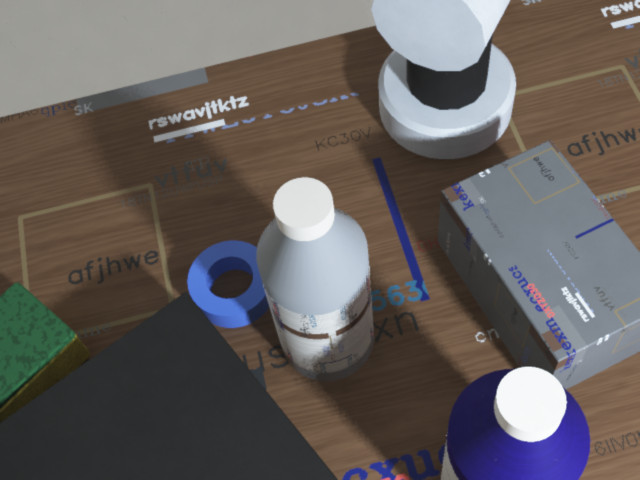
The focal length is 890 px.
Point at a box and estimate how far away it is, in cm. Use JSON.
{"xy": [545, 264], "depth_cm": 53.2}
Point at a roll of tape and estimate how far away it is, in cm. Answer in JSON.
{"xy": [212, 269], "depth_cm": 61.0}
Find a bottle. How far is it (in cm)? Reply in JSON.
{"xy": [516, 429], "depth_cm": 38.8}
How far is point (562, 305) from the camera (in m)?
0.518
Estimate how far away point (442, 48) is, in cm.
56.1
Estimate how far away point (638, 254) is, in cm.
53.0
